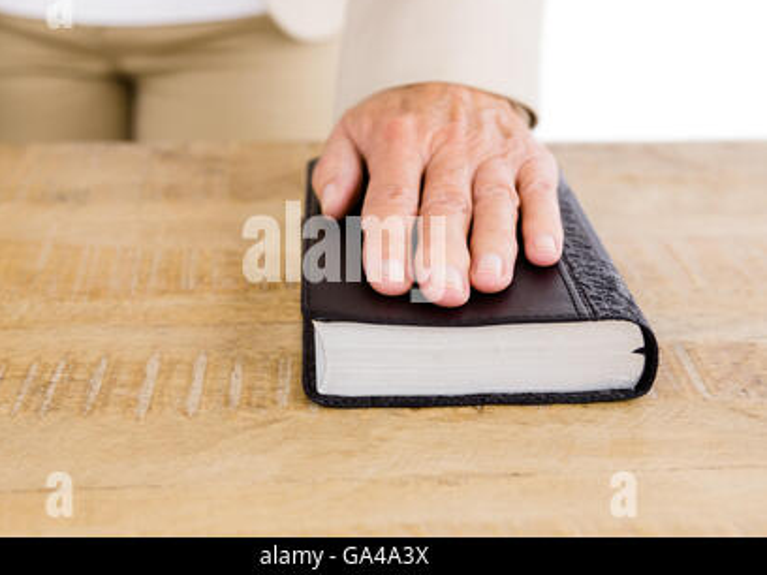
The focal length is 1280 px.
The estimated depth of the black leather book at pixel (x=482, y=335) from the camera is 53.2 cm.
